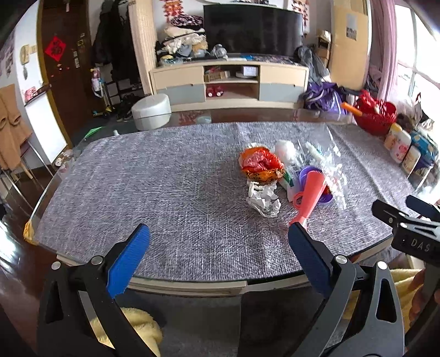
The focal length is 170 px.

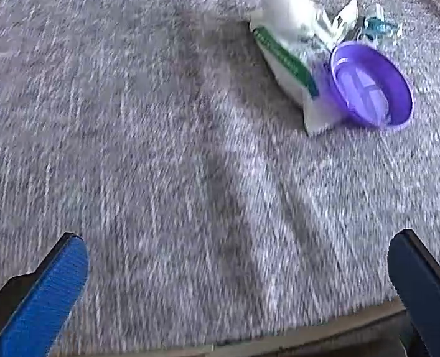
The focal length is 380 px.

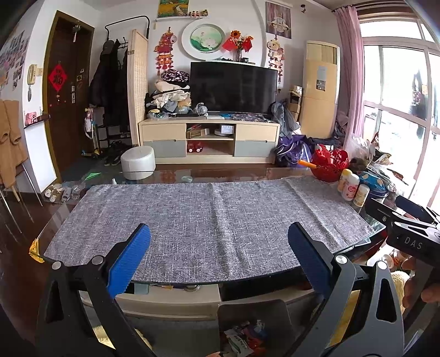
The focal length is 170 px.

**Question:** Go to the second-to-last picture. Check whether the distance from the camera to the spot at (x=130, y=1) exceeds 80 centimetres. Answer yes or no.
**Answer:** no

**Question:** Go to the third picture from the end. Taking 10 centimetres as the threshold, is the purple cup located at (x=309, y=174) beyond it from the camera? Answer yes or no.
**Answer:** yes

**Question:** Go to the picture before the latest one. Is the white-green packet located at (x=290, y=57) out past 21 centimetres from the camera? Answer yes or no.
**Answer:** yes

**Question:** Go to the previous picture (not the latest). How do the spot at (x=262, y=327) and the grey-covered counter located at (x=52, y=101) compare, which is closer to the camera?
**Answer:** the spot at (x=262, y=327)

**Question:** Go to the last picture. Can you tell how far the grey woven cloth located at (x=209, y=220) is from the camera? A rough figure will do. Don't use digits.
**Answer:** forty-six centimetres

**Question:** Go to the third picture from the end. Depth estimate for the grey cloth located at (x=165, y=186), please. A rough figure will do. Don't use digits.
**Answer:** thirty centimetres

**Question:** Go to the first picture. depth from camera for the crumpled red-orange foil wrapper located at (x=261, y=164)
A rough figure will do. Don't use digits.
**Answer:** twenty-eight centimetres

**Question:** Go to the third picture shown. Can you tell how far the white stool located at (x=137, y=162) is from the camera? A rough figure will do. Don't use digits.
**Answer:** one hundred twenty-seven centimetres

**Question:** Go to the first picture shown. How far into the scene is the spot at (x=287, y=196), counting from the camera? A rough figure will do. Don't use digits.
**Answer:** twenty-seven centimetres

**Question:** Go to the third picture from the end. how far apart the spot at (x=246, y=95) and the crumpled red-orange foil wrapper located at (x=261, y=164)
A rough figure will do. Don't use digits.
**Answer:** one hundred fifty-two centimetres

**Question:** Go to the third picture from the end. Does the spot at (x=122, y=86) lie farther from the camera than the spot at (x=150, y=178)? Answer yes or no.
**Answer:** yes

